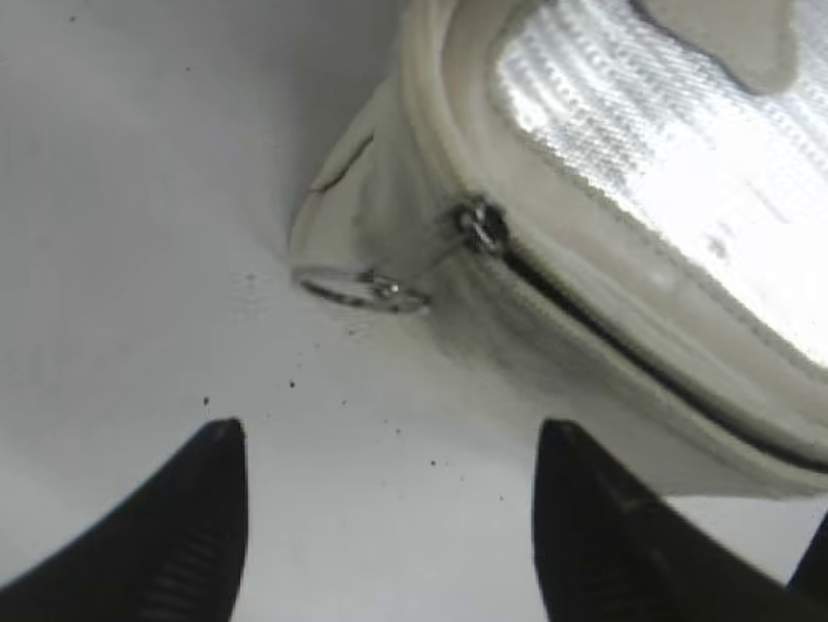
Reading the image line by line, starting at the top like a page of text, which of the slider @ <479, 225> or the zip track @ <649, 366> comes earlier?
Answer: the slider
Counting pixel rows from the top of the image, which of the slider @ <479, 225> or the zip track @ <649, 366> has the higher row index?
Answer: the zip track
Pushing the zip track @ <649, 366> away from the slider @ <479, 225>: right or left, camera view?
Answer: right
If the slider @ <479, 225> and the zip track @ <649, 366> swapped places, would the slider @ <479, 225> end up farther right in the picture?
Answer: yes
